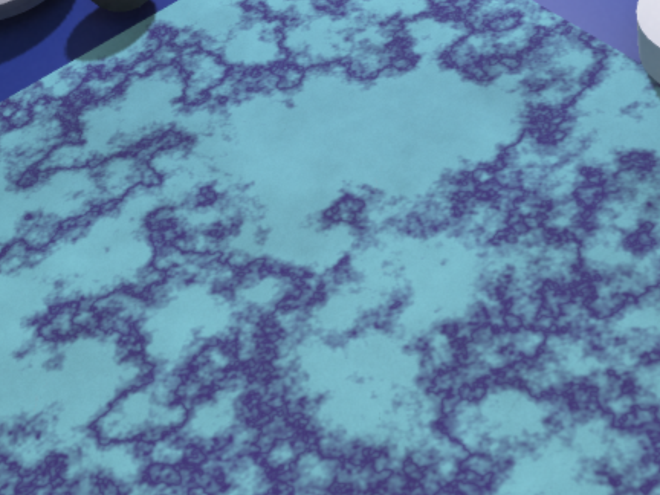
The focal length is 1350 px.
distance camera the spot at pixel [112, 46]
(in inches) I'd say 25 inches.
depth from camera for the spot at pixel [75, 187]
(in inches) That's 22 inches.
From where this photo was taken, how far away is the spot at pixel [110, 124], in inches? 23 inches.
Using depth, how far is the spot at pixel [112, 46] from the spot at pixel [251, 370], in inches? Straight line: 9 inches.
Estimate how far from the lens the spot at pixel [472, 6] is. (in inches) That's 24 inches.
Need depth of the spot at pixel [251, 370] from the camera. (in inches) The depth is 19 inches.
